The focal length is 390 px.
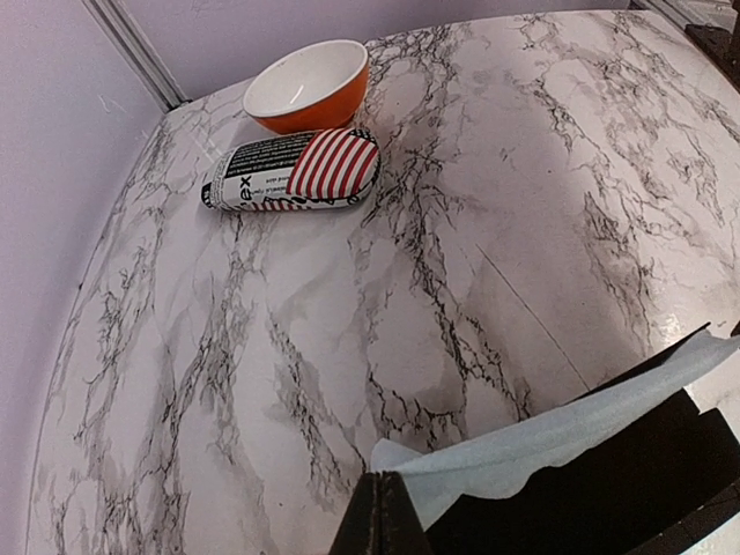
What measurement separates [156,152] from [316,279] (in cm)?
35.5

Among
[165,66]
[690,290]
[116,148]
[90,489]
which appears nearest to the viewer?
[690,290]

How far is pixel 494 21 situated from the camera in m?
0.372

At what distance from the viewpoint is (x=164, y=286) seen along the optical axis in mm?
302

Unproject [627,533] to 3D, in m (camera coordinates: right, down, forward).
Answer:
(0.111, 0.110, 0.125)

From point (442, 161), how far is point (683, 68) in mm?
282

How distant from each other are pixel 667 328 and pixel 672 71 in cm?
27.8

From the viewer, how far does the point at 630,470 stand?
14.2 cm

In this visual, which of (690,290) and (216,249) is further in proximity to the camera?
(216,249)

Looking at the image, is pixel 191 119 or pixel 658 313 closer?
pixel 658 313

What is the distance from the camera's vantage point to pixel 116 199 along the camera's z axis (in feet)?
1.376

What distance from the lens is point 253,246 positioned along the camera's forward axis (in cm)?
29.1

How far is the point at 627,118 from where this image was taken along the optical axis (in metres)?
0.250

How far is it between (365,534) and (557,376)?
0.499ft

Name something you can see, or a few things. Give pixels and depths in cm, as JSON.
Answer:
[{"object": "orange bowl", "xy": [310, 84], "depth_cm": 33.6}]

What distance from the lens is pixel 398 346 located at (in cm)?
21.8

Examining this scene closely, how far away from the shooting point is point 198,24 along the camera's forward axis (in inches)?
17.38

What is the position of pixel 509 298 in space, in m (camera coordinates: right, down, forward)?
(0.075, 0.008, 0.212)
